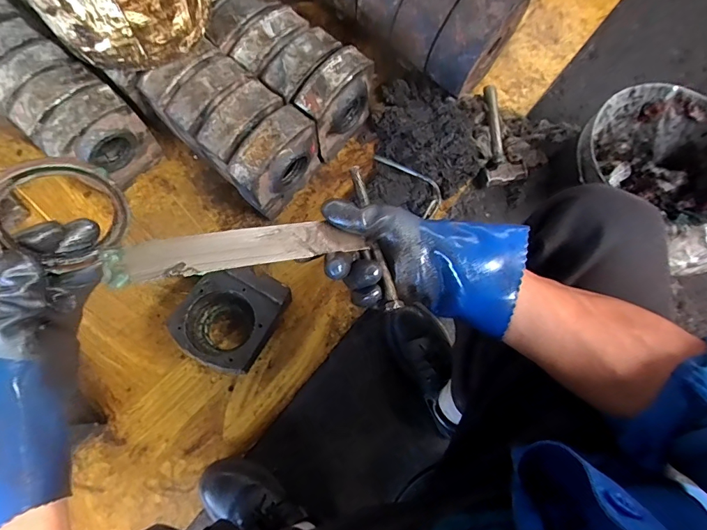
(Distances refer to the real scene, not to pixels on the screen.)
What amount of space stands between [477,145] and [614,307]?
600 mm

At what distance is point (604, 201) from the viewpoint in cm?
37.6

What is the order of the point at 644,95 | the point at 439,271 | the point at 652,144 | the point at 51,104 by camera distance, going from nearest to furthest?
the point at 439,271 → the point at 51,104 → the point at 644,95 → the point at 652,144

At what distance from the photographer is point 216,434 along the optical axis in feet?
2.396

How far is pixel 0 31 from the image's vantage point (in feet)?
2.312

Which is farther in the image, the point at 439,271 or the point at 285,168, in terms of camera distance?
the point at 285,168

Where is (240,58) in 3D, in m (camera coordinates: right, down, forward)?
(-0.204, -0.373, 0.731)

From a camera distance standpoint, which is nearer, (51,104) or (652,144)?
(51,104)

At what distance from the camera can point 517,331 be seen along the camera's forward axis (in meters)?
0.364

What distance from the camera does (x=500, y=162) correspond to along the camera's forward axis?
2.834 ft

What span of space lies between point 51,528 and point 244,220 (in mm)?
621

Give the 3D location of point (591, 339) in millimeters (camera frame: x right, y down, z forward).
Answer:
(198, 62, 337)

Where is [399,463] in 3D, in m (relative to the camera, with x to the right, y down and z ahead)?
(0.085, 0.362, 0.740)

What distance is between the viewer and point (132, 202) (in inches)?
32.57

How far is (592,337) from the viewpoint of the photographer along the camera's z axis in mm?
337

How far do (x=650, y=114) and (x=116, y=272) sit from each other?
97.1cm

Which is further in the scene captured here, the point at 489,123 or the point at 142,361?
the point at 489,123

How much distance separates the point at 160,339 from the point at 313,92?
535 mm

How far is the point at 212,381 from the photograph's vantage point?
754mm

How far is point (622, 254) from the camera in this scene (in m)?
0.361

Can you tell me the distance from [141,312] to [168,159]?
32.7cm

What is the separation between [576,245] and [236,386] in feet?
2.018

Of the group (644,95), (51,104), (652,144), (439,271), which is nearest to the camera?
(439,271)
